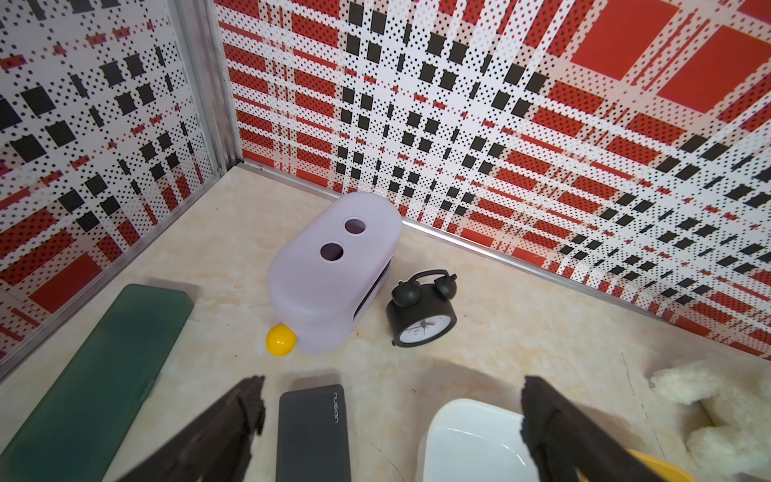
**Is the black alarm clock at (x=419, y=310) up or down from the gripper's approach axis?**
Down.

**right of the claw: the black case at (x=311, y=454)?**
No.

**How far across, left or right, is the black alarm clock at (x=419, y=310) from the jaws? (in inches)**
1.4 inches to the right.

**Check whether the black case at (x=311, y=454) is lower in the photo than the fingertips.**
Yes.

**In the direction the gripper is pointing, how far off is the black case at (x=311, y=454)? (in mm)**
85 millimetres.

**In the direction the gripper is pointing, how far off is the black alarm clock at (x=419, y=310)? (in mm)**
190 millimetres.

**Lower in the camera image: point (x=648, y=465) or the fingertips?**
Point (x=648, y=465).

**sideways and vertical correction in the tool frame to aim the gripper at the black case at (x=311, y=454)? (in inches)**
3.0 inches to the left and 8.2 inches down.

